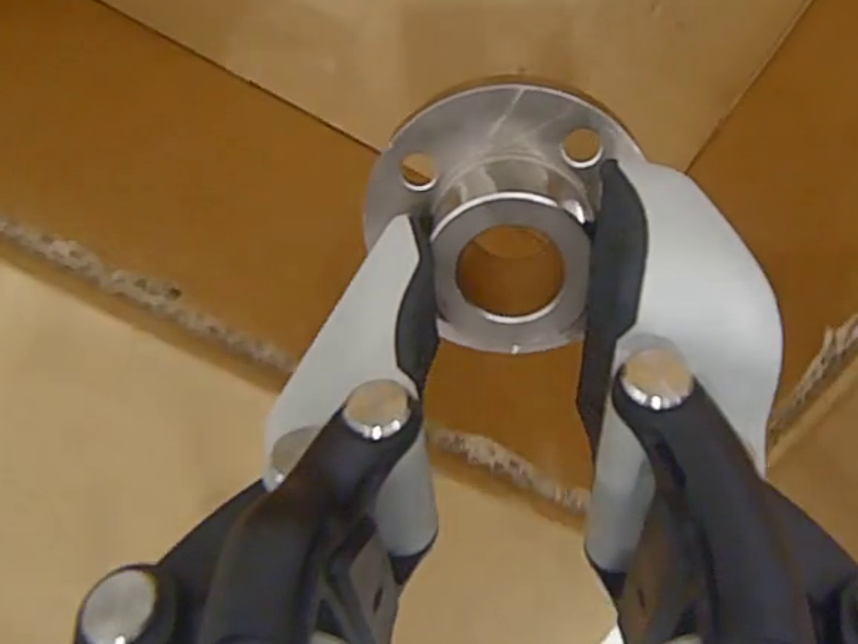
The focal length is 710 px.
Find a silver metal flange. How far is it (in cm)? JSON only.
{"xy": [505, 262], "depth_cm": 13.0}
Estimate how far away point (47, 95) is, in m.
0.21
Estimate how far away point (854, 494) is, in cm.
15.6
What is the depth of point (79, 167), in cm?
18.8
